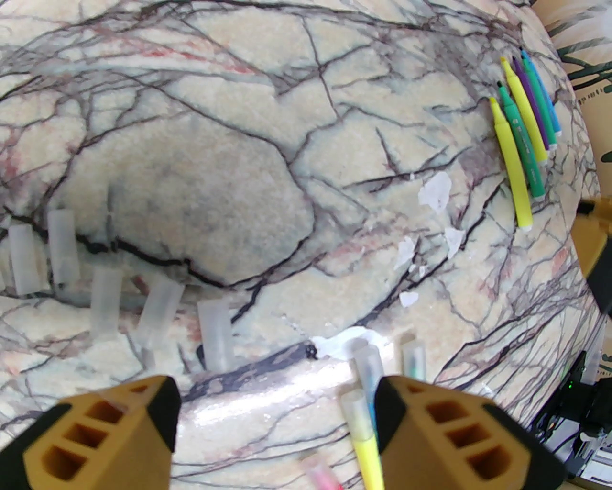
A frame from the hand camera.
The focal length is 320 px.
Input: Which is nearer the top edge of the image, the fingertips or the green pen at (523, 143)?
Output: The green pen at (523, 143).
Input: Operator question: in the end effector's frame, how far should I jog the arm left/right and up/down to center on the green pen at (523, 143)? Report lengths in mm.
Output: 247 mm right, 59 mm up.
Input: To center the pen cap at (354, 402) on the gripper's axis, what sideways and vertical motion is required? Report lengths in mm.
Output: 54 mm right, 85 mm down.
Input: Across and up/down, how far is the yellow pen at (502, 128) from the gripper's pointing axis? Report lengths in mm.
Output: 207 mm right, 69 mm up.
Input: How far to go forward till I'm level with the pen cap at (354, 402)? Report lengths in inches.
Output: Approximately 1.7 in.
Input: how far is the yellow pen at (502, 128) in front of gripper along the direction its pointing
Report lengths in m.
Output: Approximately 0.159 m.
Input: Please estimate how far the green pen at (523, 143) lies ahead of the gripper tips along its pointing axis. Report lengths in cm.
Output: Approximately 16.5 cm.
